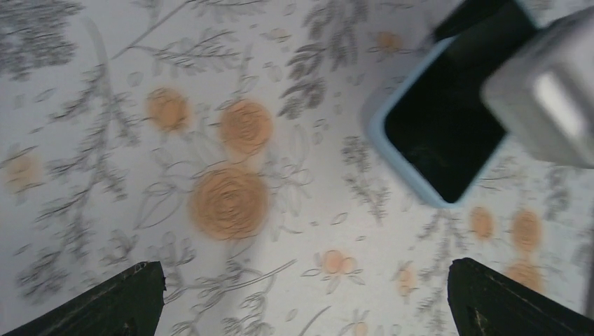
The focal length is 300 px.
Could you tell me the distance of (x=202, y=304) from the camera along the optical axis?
149mm

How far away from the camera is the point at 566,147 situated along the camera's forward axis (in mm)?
99

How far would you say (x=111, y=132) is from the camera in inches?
5.65

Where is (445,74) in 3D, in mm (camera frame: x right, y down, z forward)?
(91, -57, 185)

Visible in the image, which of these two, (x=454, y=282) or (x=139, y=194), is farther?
(x=139, y=194)

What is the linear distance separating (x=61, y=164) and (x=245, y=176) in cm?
8.4

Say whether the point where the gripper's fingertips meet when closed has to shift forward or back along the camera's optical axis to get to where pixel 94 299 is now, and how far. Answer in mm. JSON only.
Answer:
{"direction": "back", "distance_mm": 28}

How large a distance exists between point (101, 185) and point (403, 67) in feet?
0.593

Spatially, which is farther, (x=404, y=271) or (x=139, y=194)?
(x=404, y=271)

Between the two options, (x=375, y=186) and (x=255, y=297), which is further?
(x=375, y=186)

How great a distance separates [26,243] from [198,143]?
0.085 metres

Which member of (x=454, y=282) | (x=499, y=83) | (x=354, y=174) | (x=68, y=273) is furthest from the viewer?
(x=354, y=174)

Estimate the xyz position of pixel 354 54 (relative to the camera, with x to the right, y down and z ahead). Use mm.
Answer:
(34, -68, 182)

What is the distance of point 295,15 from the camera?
0.173 meters

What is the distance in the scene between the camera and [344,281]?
0.171m

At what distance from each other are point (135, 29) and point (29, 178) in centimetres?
8.5

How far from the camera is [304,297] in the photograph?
164mm

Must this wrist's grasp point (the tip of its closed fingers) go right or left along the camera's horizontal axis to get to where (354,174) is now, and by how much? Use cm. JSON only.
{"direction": "right", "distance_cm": 3.1}

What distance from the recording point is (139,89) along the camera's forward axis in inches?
5.83

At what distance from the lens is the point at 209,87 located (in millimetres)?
157

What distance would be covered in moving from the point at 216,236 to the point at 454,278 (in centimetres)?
10.8

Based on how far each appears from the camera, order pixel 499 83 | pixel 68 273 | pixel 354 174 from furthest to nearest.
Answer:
pixel 354 174, pixel 68 273, pixel 499 83

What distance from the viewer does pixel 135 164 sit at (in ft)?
0.477

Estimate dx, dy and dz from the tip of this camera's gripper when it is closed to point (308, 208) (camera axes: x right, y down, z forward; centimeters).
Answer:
(0.4, -1.2, 7.2)

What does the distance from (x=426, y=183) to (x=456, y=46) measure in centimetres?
8.7

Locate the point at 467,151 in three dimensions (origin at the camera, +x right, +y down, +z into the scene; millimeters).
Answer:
(104, -10, 185)

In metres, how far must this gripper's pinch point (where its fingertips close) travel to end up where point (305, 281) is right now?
0.074
